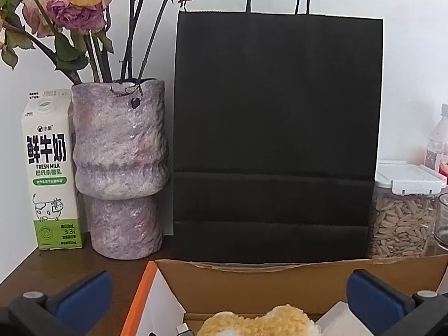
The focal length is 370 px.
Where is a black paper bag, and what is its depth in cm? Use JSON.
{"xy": [278, 137], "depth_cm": 43.8}
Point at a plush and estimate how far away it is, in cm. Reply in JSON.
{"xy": [262, 333], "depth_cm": 25.9}
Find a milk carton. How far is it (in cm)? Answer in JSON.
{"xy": [50, 172], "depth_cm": 47.4}
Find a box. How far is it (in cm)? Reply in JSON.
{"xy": [298, 271], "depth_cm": 35.2}
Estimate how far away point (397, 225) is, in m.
0.46
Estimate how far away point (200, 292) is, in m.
0.36
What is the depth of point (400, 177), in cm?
46.3
